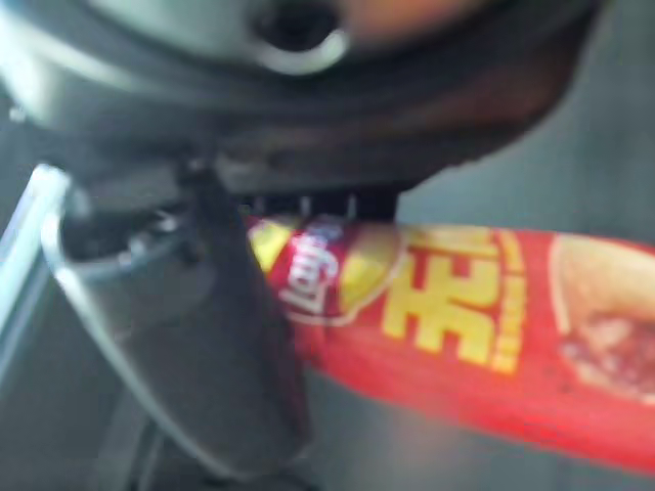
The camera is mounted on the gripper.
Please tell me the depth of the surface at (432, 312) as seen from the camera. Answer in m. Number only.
0.070
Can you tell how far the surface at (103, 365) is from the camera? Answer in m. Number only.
0.188
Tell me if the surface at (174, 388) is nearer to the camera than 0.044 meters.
No.
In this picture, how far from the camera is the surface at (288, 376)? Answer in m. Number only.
0.075
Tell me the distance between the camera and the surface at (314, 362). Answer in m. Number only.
0.077
